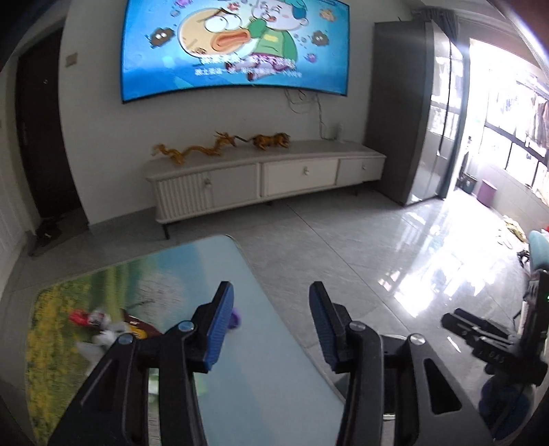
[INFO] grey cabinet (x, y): [408, 113]
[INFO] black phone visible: No
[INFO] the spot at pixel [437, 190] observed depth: 1804 millimetres
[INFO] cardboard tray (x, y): Not in view
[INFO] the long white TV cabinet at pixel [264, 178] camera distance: 1231 millimetres
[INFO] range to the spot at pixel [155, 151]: 969 millimetres
